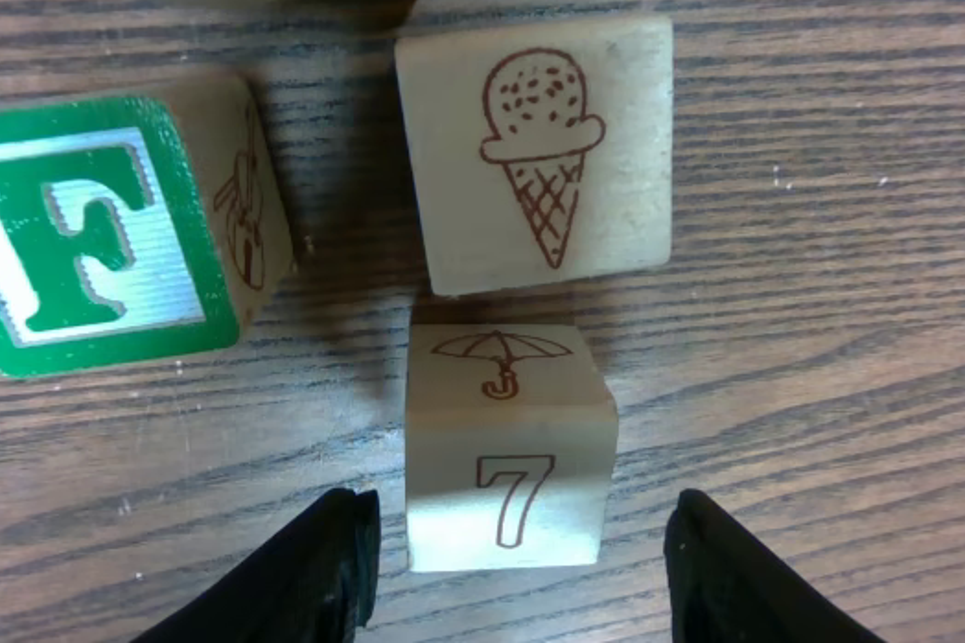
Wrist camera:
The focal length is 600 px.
**Is the ice-cream cube at 538,155 within a radius of 31mm around the gripper fingertips? (yes/no)**
no

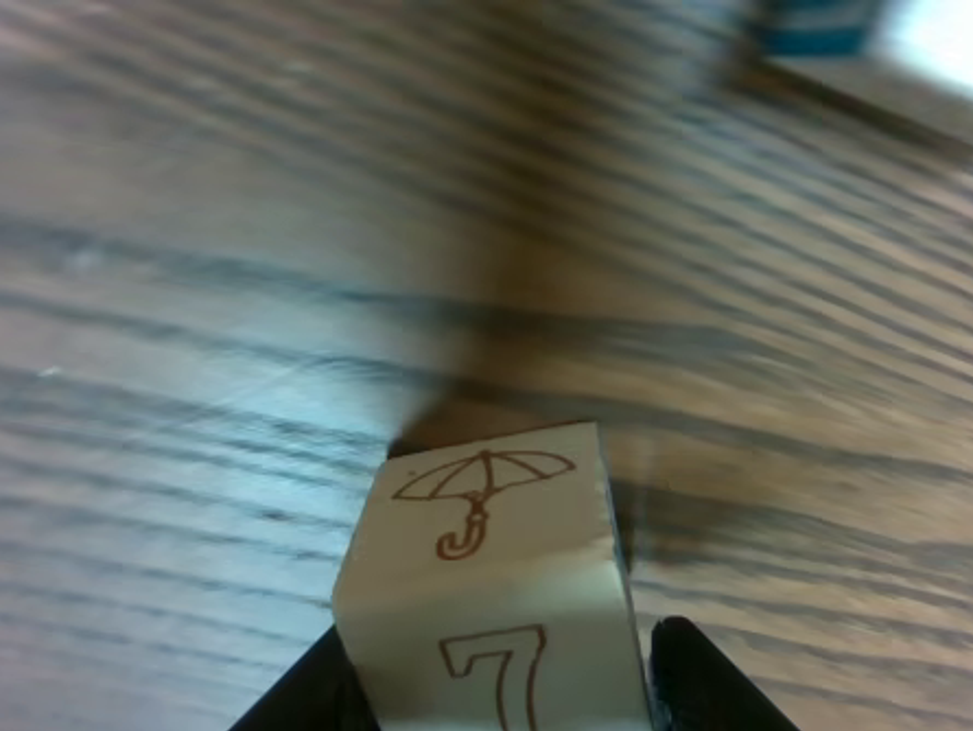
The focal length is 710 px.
**Is the cream cube at 495,589 within a radius of 50mm around the gripper fingertips? (yes/no)**
yes

